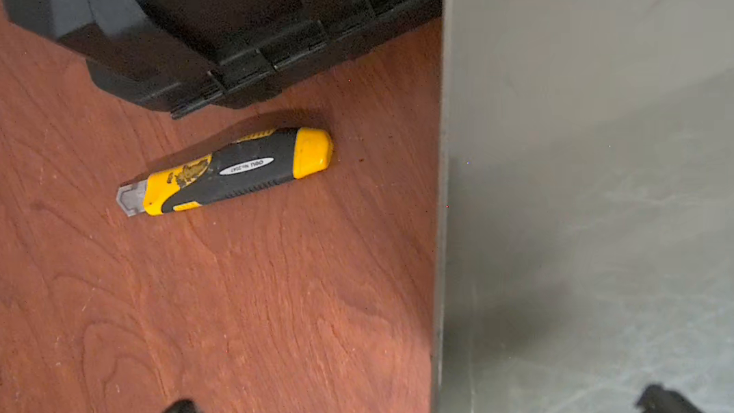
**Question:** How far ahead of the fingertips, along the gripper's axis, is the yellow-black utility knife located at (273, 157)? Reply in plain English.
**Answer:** For the fingertips to be even with the yellow-black utility knife located at (273, 157), the arm must advance 21.9 centimetres.

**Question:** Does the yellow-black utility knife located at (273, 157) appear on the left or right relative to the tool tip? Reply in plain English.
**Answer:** The yellow-black utility knife located at (273, 157) lies to the gripper's left.

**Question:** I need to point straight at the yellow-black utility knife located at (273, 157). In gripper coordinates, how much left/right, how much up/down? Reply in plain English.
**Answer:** In gripper coordinates, pointing the fingers straight at the yellow-black utility knife located at (273, 157) calls for a shift of 10.8 centimetres left and 6.2 centimetres down.

